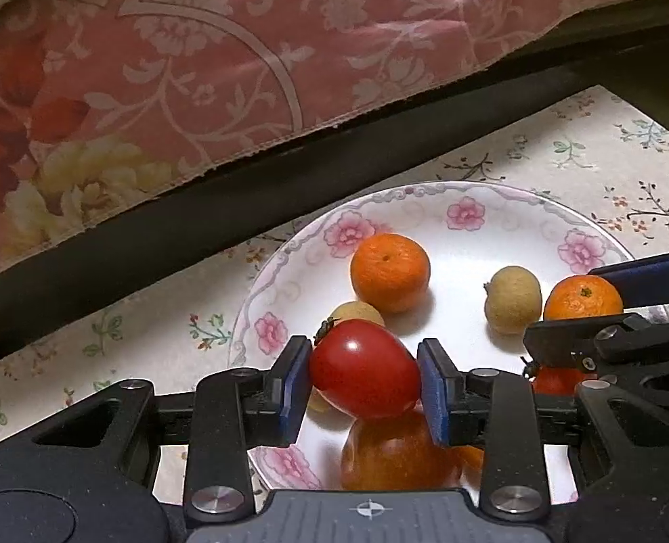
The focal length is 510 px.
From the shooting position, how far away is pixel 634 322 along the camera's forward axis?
13.2 centimetres

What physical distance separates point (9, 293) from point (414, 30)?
259mm

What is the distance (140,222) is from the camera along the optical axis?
24.7 cm

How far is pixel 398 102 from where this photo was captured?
266mm

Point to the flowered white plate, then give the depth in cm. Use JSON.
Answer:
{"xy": [304, 264], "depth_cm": 23.7}

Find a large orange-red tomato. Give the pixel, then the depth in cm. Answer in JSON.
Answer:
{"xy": [395, 456], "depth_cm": 15.3}

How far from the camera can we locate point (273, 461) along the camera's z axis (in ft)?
0.567

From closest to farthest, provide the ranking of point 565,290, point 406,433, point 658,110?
1. point 406,433
2. point 565,290
3. point 658,110

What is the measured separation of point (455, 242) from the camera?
0.250 m

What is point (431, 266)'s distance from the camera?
24.7 centimetres

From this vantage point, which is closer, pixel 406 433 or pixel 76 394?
pixel 406 433

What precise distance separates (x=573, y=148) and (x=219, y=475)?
1.025 feet

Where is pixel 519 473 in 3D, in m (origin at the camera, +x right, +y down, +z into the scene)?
(0.027, 0.031, 0.068)

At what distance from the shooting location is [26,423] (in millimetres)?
222

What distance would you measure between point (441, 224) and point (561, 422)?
167mm

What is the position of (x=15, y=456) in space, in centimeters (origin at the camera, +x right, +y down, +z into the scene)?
(-5.2, 3.1, 6.7)

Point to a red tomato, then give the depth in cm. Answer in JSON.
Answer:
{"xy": [365, 376], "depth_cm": 13.8}

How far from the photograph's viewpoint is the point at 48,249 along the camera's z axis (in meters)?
0.225

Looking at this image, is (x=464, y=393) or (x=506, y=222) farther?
(x=506, y=222)

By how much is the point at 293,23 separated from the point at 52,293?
0.191 metres
